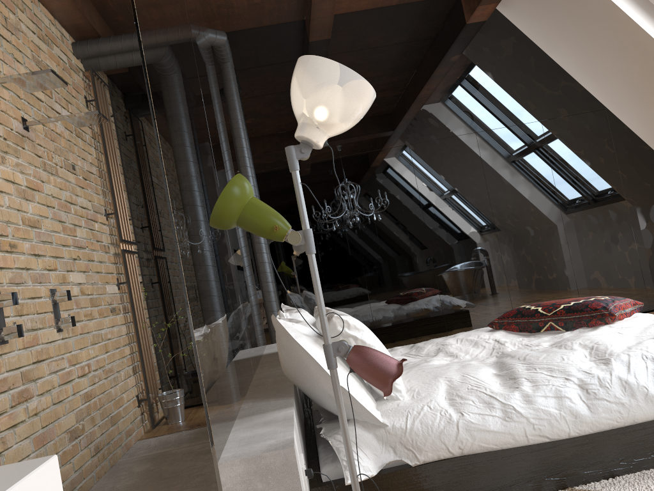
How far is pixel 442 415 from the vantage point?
6.81 ft

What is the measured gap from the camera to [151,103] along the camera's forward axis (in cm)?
156

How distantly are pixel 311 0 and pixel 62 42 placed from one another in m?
1.94

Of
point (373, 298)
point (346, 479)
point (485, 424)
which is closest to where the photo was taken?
point (346, 479)

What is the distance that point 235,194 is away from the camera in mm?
1623

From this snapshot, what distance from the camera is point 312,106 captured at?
1628 millimetres

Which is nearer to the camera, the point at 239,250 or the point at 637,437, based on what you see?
the point at 637,437

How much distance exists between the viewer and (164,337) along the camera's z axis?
469 cm

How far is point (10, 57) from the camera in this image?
3227 millimetres

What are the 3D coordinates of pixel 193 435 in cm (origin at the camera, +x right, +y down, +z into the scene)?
(-94, 134, 401)

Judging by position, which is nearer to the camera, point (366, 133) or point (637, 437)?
point (637, 437)

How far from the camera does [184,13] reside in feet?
9.49

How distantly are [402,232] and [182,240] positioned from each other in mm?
3887

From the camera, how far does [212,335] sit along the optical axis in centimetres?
182

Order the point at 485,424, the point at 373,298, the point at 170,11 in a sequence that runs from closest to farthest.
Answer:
the point at 485,424 → the point at 170,11 → the point at 373,298

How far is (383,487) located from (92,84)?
3.87 meters

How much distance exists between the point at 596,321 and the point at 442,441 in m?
1.40

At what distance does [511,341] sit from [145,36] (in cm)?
235

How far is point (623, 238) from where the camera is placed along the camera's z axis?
5.46 meters

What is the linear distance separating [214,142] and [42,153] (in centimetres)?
111

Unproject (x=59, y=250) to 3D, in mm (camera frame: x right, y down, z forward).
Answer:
(-1609, 29, 3402)

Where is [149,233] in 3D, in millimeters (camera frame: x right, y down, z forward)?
(-1631, -114, 5194)

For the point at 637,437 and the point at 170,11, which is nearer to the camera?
the point at 637,437
